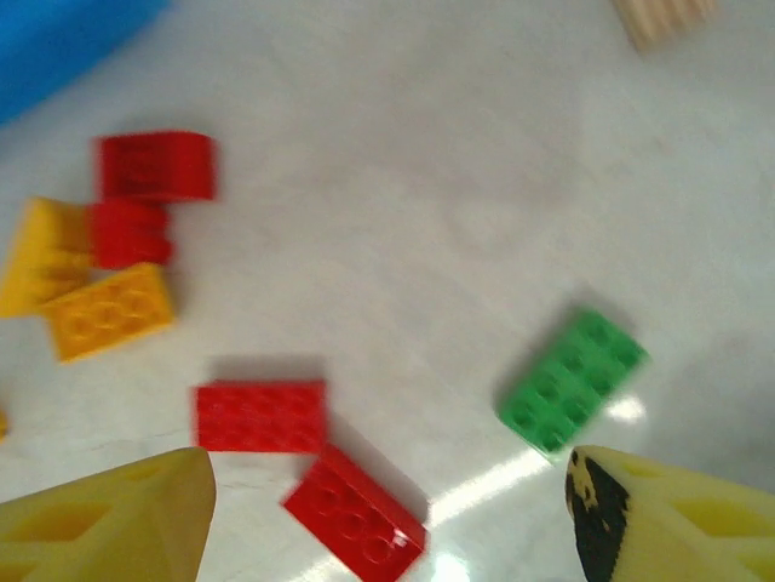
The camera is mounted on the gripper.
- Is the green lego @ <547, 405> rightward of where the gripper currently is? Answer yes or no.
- yes
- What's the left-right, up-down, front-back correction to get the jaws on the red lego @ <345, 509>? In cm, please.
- 1.9 cm to the left; 11.4 cm down; 8.4 cm forward
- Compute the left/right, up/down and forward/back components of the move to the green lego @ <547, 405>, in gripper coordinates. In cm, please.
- 7.0 cm to the right; 6.2 cm down; 9.6 cm forward
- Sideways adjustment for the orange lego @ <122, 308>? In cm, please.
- 13.0 cm to the left
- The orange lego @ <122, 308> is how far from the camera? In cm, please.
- 23.3 cm
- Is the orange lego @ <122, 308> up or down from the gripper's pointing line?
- down
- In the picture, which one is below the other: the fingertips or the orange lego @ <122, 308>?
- the fingertips
